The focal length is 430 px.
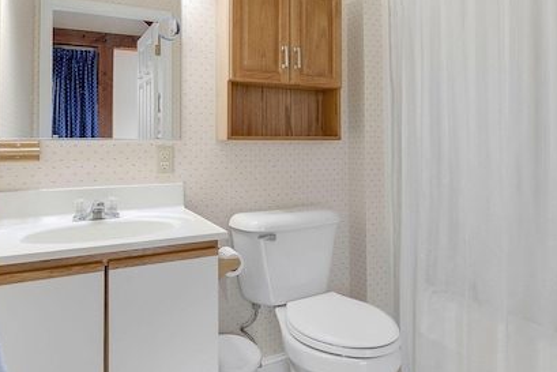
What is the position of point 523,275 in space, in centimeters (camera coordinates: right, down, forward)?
(89, 32, 153)

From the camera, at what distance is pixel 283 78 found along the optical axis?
194cm

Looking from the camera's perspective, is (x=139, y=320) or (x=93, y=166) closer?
(x=139, y=320)

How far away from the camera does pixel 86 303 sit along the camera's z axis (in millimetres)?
1264

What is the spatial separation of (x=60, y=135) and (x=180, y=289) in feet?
2.77

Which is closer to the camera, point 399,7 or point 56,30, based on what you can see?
point 56,30

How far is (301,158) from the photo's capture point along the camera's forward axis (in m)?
2.19

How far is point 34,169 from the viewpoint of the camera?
1.73m

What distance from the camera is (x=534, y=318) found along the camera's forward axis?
1512 millimetres

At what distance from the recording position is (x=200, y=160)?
199 cm

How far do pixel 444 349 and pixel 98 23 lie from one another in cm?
201

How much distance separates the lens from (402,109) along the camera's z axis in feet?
6.67

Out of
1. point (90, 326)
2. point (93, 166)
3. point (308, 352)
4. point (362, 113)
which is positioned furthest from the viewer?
point (362, 113)

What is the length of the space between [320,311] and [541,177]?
953 millimetres

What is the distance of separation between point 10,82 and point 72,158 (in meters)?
0.35

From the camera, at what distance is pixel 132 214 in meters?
1.77

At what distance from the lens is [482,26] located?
63.7 inches

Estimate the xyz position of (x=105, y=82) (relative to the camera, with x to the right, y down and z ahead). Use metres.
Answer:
(-0.70, -0.43, 1.80)

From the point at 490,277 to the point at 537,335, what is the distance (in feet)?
0.82

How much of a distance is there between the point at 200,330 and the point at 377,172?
1229mm

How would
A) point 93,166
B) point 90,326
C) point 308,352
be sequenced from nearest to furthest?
point 90,326
point 308,352
point 93,166

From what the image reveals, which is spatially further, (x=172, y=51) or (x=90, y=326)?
(x=172, y=51)

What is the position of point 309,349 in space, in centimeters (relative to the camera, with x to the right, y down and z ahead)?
(11, 55, 152)
